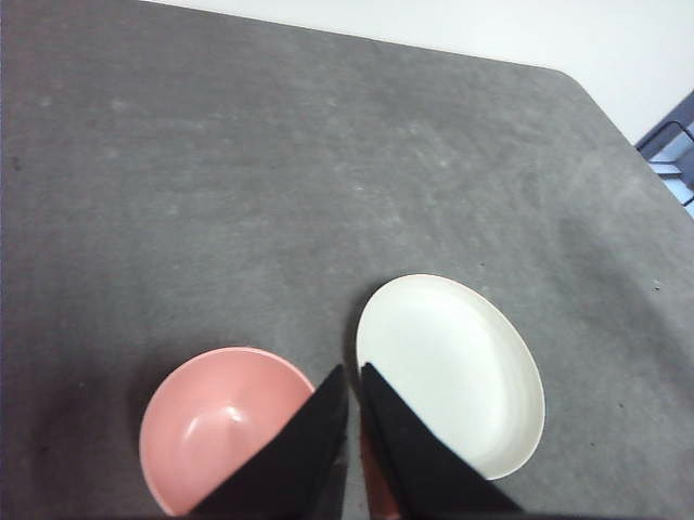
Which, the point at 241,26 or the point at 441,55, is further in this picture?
the point at 441,55

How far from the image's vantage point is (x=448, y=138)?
74.5 cm

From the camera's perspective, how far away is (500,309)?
22.49 inches

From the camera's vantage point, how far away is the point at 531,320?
58.2 centimetres

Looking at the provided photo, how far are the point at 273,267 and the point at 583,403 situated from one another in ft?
1.197

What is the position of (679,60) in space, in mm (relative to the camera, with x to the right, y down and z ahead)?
(844, -524, 1283)

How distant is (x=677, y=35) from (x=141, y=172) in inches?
51.24

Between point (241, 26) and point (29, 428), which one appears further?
point (241, 26)

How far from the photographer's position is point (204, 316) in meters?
0.415

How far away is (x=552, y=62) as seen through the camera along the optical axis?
1.082 meters

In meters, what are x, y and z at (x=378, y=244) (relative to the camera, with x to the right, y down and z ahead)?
(0.027, -0.019, 0.551)

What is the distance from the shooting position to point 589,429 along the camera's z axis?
518mm

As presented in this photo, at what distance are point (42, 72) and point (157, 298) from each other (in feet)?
0.928

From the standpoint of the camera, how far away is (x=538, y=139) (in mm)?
866

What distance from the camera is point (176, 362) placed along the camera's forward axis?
1.259 ft

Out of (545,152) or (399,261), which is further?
(545,152)

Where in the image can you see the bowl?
[211, 426]

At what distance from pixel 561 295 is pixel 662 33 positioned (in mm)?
907
